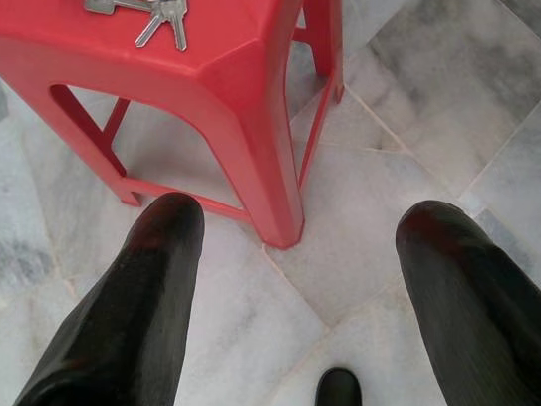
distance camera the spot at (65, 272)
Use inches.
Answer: roughly 27.4 inches
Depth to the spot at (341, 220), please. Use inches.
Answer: roughly 26.7 inches
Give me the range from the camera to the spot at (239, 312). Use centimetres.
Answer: roughly 65.0 centimetres
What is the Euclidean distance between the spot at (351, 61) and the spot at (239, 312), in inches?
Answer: roughly 19.6 inches
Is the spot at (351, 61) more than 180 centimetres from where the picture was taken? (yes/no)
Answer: no
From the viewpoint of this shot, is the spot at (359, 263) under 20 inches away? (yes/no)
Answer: no
